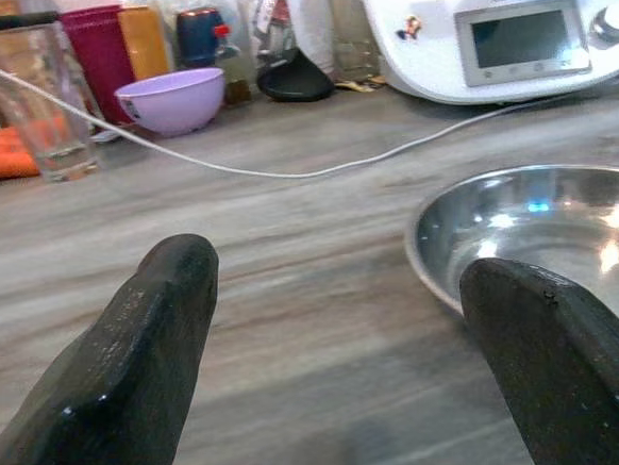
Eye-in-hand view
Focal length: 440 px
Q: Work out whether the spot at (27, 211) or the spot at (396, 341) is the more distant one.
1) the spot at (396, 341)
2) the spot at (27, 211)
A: 2
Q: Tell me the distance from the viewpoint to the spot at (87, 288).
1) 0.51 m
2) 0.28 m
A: 2
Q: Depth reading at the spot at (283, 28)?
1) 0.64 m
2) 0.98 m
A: 1
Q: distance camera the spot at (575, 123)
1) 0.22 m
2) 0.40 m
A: 2
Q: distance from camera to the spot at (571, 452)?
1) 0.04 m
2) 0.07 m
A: 2
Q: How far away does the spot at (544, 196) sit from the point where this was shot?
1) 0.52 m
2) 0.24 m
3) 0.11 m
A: 2
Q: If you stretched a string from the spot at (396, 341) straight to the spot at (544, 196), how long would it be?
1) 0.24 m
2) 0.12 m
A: 2
